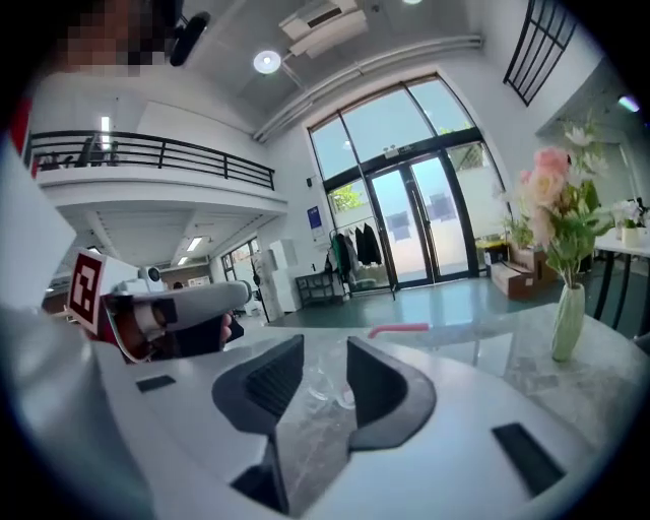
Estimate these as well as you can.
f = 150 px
the point at (241, 180) vs the point at (461, 313), which is further away
1) the point at (241, 180)
2) the point at (461, 313)
=> 1)
Quick one: depth of the point at (195, 180)?
1) 1.87 m
2) 1.08 m
3) 3.24 m
=> 1)
What depth would a depth sensor at the camera report for the point at (407, 147)?
1) 1.37 m
2) 2.35 m
=> 2)
Tell me how far into the scene the point at (209, 204) sits, measured from the camera.
1) 2.17 m
2) 3.49 m
3) 9.03 m
4) 5.61 m
=> 1)
If I'm looking through this camera, how far away is the point at (440, 235)?
1) 2.45 m
2) 1.16 m
3) 5.17 m
=> 1)
Estimate depth: the point at (256, 228).
1) 4.15 m
2) 8.15 m
=> 1)
